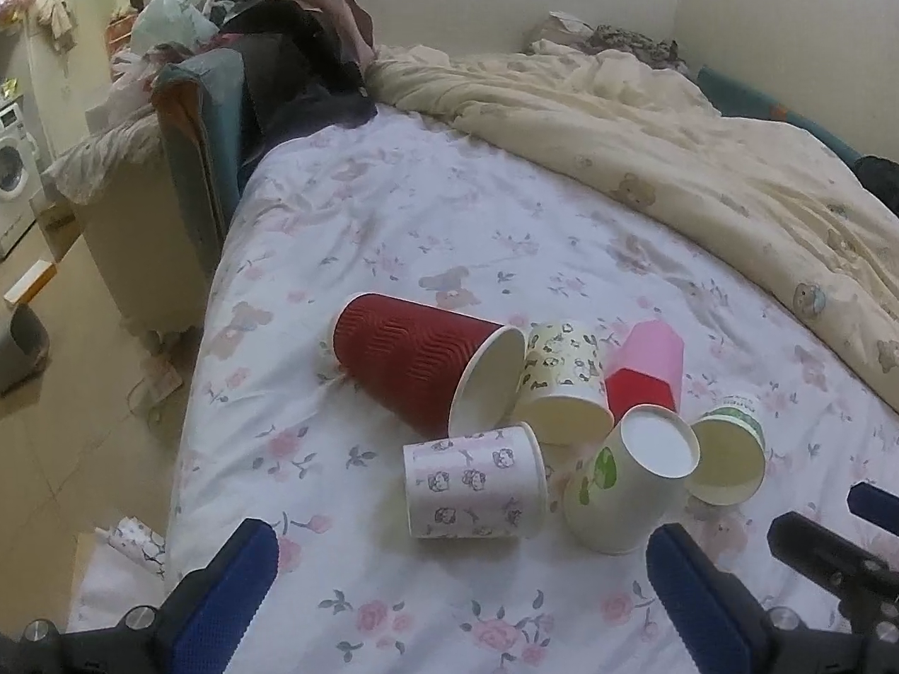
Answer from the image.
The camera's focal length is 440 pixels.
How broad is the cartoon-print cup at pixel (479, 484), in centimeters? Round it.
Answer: Around 7 centimeters across.
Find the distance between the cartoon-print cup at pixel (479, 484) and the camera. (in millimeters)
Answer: It's 223 millimeters away.
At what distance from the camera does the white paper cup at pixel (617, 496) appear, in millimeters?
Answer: The white paper cup at pixel (617, 496) sits about 233 millimeters away.
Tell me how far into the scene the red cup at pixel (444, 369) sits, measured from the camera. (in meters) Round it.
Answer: Its depth is about 0.26 meters.
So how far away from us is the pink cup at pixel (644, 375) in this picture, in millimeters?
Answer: Around 289 millimeters.
